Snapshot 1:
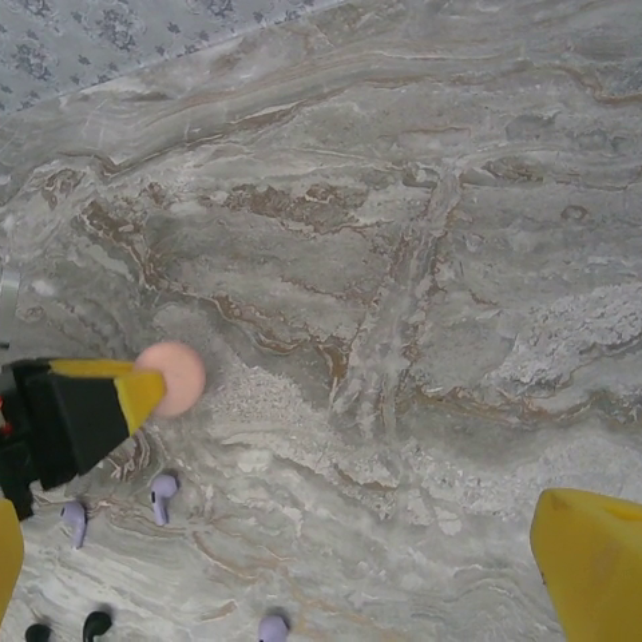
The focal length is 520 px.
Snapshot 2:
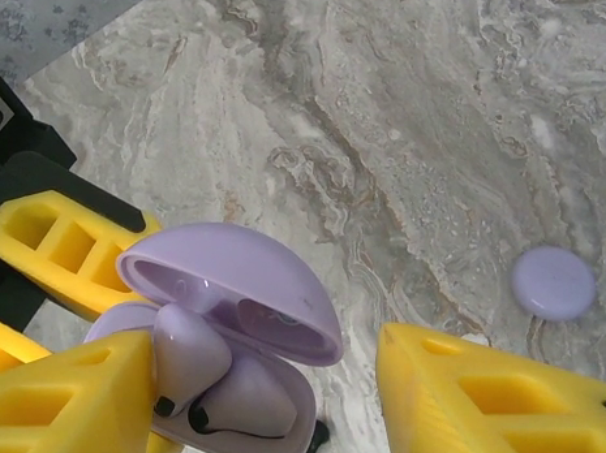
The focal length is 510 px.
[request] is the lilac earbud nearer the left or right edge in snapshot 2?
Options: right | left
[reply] left
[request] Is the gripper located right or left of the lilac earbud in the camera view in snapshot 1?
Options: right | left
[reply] right
